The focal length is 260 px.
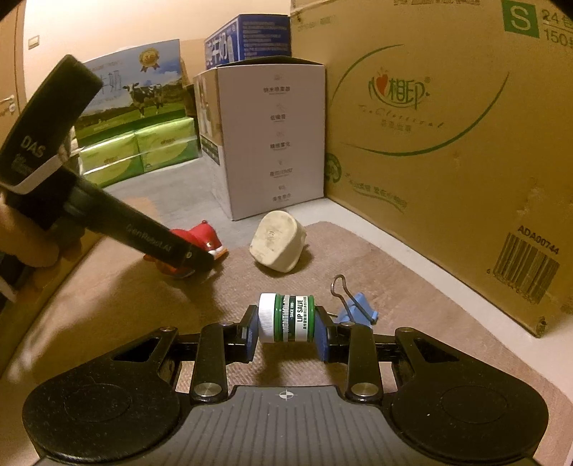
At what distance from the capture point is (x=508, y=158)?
0.136 m

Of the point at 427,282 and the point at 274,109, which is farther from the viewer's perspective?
the point at 274,109

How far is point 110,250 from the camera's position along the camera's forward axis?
0.274 m

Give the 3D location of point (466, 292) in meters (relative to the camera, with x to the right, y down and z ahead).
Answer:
(0.164, 0.040, 0.201)

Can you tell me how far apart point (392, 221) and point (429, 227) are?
0.048 m

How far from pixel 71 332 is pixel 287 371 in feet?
0.631

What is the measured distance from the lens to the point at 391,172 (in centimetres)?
24.7

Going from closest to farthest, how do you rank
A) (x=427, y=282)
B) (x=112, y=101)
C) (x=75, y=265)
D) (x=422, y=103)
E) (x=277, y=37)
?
(x=422, y=103) < (x=427, y=282) < (x=75, y=265) < (x=277, y=37) < (x=112, y=101)

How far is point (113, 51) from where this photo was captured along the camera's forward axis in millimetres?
1034

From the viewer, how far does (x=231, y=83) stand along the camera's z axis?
0.229 m

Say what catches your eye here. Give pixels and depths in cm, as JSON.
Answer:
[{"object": "small green-and-white lip salve jar", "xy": [287, 317], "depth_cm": 13.2}, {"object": "blue binder clip", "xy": [355, 310], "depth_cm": 18.3}]

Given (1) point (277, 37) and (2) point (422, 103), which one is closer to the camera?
(2) point (422, 103)

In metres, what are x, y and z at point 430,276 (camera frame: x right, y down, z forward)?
(0.134, 0.026, 0.222)

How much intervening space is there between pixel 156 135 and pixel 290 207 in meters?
0.357

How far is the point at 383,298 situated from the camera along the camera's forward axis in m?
0.206

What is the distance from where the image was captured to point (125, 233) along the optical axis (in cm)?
13.7

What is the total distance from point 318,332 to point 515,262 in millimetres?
175

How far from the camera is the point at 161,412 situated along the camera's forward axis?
0.150 feet
